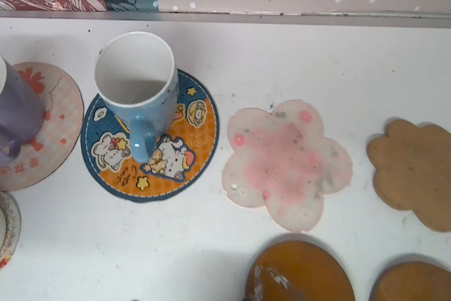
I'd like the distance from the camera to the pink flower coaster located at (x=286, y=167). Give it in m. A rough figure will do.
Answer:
It's about 0.34 metres away.
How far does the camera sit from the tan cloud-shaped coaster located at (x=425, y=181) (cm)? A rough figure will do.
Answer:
Somewhere near 32 centimetres.
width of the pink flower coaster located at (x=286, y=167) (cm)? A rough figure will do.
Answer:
Something like 15 centimetres.
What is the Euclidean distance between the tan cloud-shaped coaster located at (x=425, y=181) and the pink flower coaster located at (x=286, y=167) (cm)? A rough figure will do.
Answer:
I get 16 centimetres.
